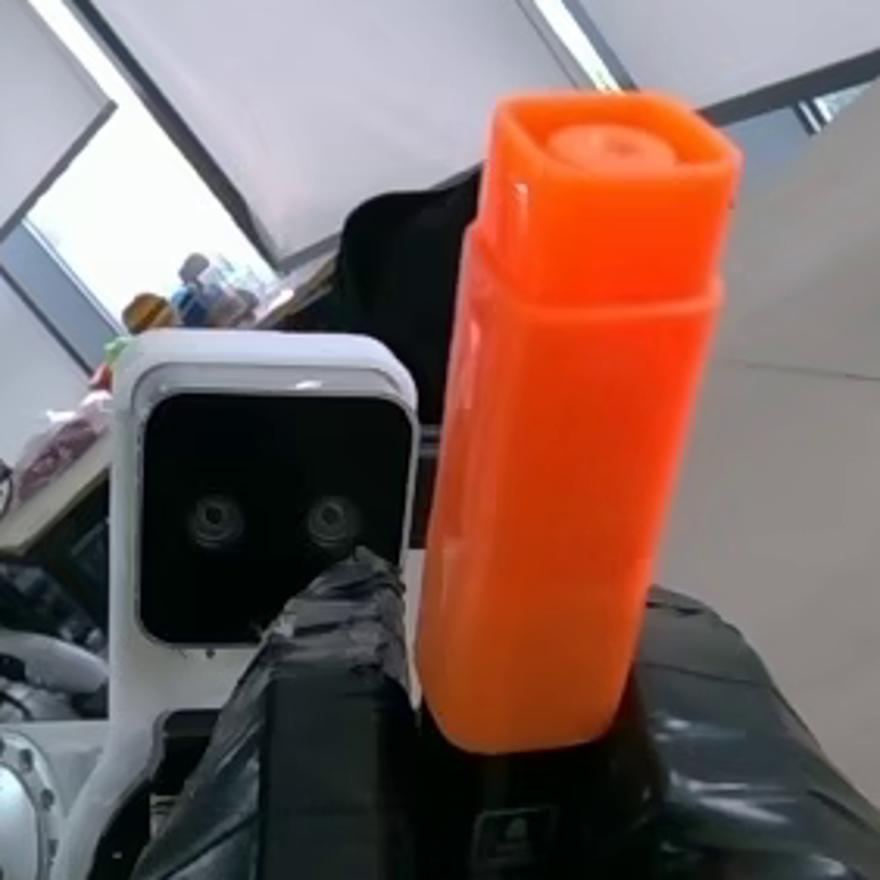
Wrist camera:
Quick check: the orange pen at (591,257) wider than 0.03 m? no
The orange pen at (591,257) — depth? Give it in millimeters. The z-distance from the camera to the orange pen at (591,257) is 56 mm.
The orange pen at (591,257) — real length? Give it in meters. The overall length of the orange pen at (591,257) works out to 0.035 m.
